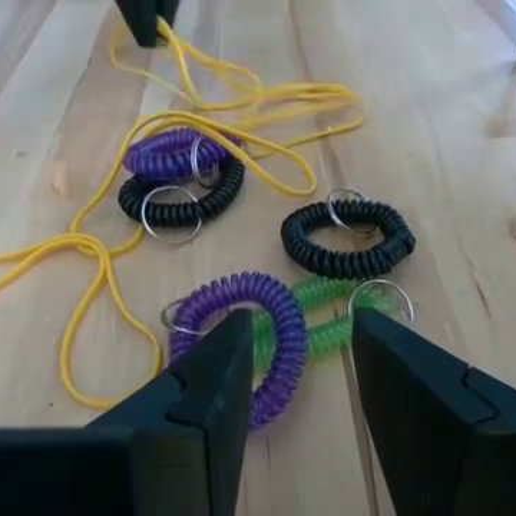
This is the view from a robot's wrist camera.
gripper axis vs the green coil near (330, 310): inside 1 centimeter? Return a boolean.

false

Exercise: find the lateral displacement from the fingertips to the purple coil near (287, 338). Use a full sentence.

I need to move sideways to line up with the purple coil near (287, 338), and the move is 0.5 centimeters to the left.

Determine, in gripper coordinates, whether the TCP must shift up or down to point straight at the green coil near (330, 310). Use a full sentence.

For pointing at the green coil near (330, 310), the required vertical shift in the gripper frame is down.

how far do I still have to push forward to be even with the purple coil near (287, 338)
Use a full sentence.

Along the tool axis, the purple coil near (287, 338) sits beyond the tool tip by 3.1 centimeters.

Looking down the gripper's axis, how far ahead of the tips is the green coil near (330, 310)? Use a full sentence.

The approach depth from the fingertips to the green coil near (330, 310) is about 5.6 centimeters.

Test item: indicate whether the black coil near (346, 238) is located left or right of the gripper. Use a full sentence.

The black coil near (346, 238) lies to the gripper's right.

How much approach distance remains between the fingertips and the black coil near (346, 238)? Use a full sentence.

The approach-axis offset between the TCP and the black coil near (346, 238) is 8.8 centimeters.

